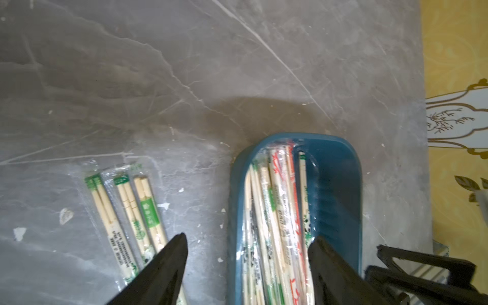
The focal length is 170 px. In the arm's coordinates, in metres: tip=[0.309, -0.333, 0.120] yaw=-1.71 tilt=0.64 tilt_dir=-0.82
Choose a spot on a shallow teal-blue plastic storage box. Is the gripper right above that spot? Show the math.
Shallow teal-blue plastic storage box: at (334, 176)
Going straight down, the gripper lands at: (204, 196)
Offset right in the picture: about 0.171 m
Offset up in the picture: about 0.016 m
Picture right, in the arm's axes = (cos(yaw), sin(yaw)) = (cos(-1.71), sin(-1.71)) = (-0.139, -0.990)
Picture up, in the arm's axes = (-sin(yaw), cos(yaw)) = (0.990, -0.139)
Move = offset right * picture right + offset up * picture up = 0.171 * (-0.139, -0.990) + 0.016 * (0.990, -0.139) = (-0.008, -0.172) m
Target = tip + move = (0.309, -0.333) + (-0.008, -0.172) = (0.301, -0.505) m
Length of the move = sqrt((-0.008)^2 + (-0.172)^2) = 0.172 m
Lined up (within 0.02 m)? 0.172 >= 0.02, so no
